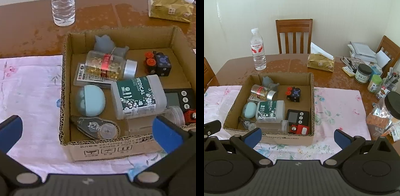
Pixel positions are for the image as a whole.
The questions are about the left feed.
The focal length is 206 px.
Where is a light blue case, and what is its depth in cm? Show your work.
Pixel: (91, 99)
Opposite edges: (75, 100), (105, 100)
Apparent size = 105 - 75 = 30 px
Real size ≈ 5.2 cm
Distance = focal length × real size / apparent size = 206 × 5.2 / 30 = 35.7 cm
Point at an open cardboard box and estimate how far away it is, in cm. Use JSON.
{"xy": [122, 34], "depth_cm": 43.5}
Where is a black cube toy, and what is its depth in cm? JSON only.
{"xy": [158, 63], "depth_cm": 39.2}
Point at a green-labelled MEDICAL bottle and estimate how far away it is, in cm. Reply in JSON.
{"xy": [138, 96], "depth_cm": 32.2}
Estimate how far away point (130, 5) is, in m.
0.635
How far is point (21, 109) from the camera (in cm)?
37.7
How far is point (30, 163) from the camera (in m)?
0.304
